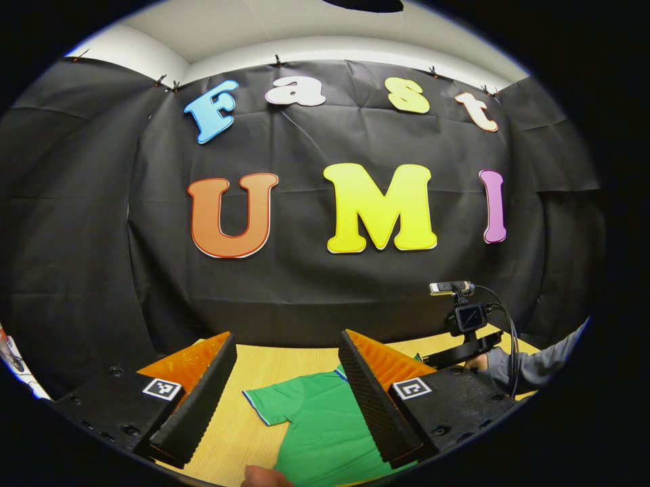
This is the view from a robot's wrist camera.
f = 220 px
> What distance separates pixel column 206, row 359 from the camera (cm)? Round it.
9
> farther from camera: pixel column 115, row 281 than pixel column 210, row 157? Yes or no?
No
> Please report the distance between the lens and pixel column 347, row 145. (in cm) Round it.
64
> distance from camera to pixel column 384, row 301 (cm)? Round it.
59
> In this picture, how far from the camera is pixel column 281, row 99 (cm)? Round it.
68
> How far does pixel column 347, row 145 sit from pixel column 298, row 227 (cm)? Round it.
35
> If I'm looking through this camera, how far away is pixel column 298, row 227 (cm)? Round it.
62
